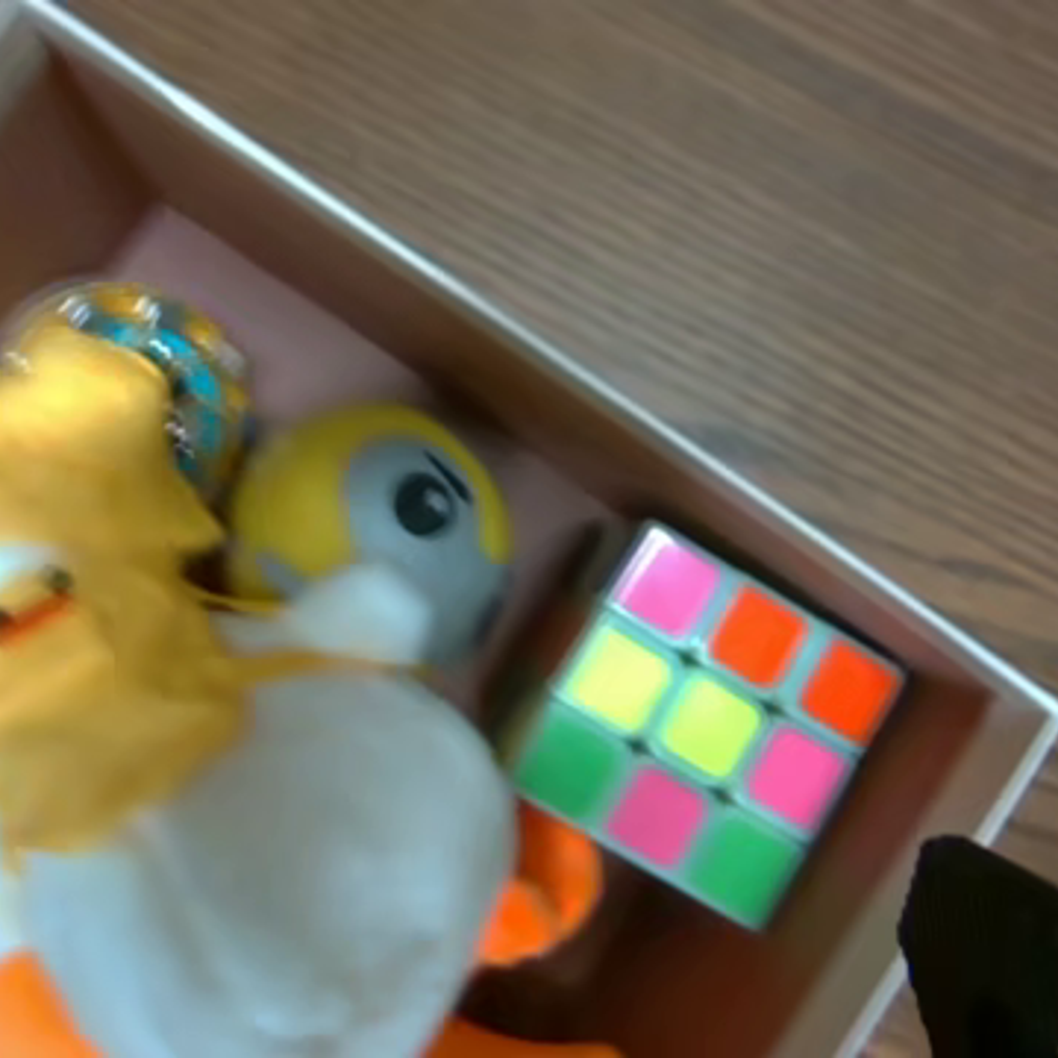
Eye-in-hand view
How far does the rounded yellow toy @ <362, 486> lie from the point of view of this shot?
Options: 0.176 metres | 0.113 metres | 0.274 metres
0.176 metres
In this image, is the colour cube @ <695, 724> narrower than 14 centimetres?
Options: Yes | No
Yes
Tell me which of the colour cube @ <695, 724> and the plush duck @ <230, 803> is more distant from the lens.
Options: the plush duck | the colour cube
the colour cube
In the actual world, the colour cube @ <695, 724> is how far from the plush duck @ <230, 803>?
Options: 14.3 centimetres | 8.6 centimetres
8.6 centimetres
